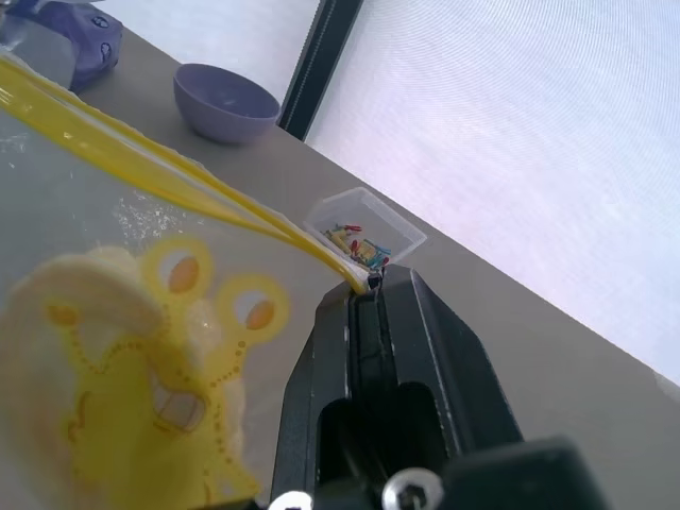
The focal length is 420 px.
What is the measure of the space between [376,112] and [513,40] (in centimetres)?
25.3

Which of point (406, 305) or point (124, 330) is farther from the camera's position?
point (124, 330)

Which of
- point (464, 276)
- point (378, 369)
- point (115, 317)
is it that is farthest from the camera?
point (464, 276)

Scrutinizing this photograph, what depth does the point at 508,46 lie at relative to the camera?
0.658m

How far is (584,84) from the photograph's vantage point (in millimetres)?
619

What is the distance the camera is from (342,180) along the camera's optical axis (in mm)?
619

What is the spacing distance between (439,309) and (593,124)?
69.7 centimetres

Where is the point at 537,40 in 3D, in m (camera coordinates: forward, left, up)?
(0.636, -0.310, 0.326)

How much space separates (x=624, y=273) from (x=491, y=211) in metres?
0.228

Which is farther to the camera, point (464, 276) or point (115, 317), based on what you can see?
point (464, 276)

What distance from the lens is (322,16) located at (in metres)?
0.769

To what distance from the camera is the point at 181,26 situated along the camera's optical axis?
0.824 metres

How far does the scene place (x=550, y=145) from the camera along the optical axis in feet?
2.180

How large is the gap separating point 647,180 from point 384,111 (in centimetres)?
43.6

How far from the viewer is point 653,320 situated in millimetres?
664

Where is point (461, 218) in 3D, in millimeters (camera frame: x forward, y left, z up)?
(785, -237, 67)

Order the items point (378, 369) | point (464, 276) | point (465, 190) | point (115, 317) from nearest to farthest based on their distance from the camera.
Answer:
1. point (378, 369)
2. point (115, 317)
3. point (464, 276)
4. point (465, 190)

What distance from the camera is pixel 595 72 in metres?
0.607

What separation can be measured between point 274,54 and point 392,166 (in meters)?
0.340

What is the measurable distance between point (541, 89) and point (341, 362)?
721 mm

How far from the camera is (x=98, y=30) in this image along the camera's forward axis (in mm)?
495

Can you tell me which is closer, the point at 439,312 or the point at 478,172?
the point at 439,312

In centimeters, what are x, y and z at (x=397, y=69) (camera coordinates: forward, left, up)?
(75.3, -11.4, 33.3)
